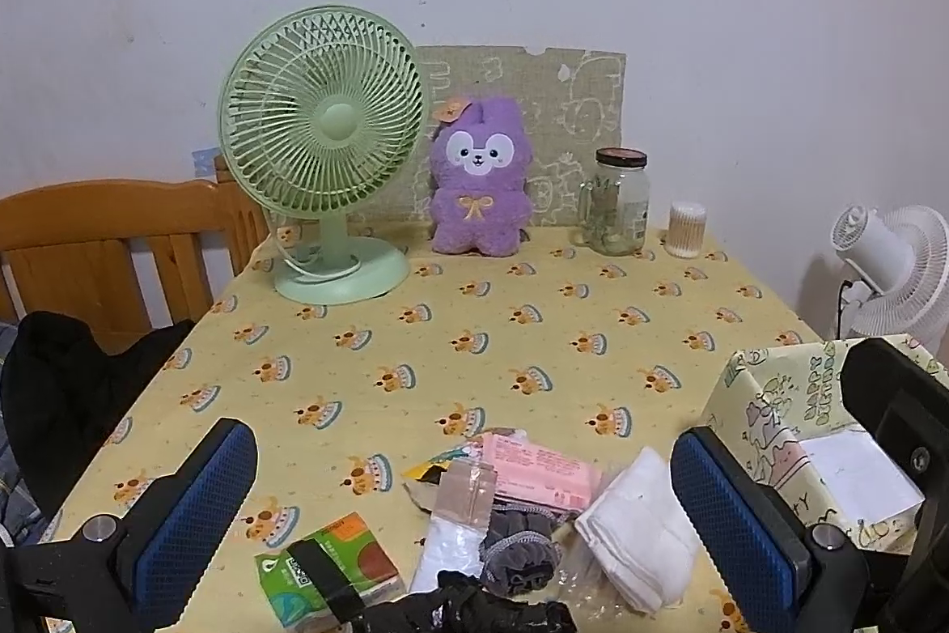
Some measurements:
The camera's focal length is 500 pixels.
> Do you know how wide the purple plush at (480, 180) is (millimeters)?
Close to 124 millimeters.
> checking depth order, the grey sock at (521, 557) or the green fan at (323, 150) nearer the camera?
The grey sock is closer to the camera.
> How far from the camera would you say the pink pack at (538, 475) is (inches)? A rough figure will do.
11 inches, roughly.
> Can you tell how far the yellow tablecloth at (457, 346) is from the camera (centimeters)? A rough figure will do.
About 47 centimeters from the camera.
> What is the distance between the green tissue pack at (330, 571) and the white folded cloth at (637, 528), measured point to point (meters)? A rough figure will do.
~0.16 meters
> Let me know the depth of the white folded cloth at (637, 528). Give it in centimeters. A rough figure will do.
Roughly 22 centimeters from the viewpoint.
